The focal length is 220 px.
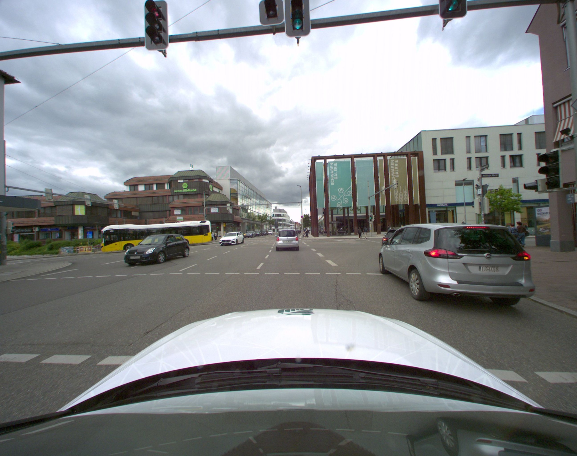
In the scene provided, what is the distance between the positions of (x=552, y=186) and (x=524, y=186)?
0.48 meters

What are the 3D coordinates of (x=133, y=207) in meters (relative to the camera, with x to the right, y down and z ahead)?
(-36.31, -4.22, 49.16)

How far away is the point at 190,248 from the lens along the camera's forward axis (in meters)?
14.0

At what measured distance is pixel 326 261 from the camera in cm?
978

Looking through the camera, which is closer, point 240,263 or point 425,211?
point 240,263

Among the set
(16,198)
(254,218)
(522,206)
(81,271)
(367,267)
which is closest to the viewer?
(367,267)

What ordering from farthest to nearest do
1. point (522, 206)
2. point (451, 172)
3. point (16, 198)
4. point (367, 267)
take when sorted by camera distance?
point (451, 172) → point (522, 206) → point (16, 198) → point (367, 267)

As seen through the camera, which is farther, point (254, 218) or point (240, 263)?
point (254, 218)

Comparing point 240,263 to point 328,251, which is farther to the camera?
point 328,251

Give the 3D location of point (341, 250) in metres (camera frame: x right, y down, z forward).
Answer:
(3.28, 1.59, 14.45)

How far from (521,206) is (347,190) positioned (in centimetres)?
2833

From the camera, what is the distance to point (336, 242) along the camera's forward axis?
2237cm

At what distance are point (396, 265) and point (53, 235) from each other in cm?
5512

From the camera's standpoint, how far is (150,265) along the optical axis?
1022cm

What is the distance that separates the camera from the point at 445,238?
13.3 feet

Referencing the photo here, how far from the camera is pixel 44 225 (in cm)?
3774

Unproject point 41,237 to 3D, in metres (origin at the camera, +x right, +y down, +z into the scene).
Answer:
(-44.26, 1.82, 38.08)

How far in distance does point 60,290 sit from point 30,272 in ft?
23.4

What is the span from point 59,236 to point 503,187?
7091cm

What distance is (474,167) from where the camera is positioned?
35.4m

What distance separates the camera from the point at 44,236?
38.6 metres

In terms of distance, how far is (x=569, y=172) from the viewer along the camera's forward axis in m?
10.1

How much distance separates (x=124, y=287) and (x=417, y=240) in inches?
298
